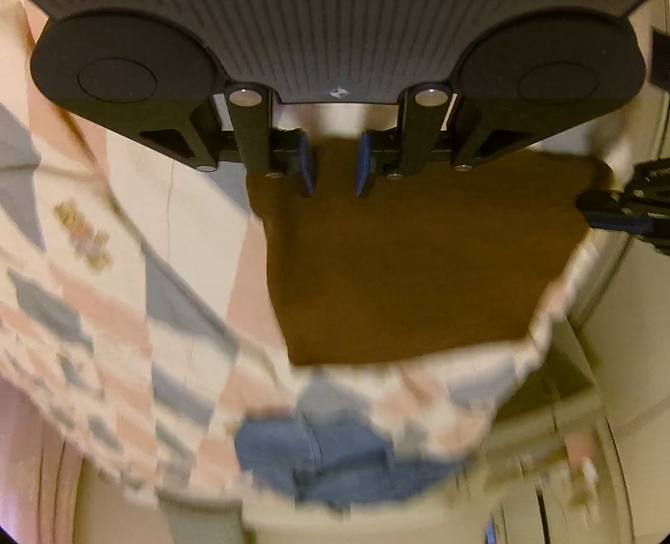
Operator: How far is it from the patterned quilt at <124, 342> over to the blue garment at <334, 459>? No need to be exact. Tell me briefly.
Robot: 0.46 meters
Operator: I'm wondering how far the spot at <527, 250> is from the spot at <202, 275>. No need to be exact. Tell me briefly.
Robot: 0.26 meters
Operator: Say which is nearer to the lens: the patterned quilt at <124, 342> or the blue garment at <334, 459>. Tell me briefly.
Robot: the patterned quilt
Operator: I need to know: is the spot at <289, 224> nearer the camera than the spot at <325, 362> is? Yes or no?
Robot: yes
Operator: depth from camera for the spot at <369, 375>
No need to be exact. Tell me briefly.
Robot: 0.38 meters, roughly.
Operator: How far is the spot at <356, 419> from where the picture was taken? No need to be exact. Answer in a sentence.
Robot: I'd say 0.47 meters.
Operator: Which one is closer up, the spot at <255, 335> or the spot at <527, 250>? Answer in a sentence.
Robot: The spot at <527, 250> is the nearer one.
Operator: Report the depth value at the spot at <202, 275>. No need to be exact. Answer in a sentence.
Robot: Its depth is about 0.25 meters.
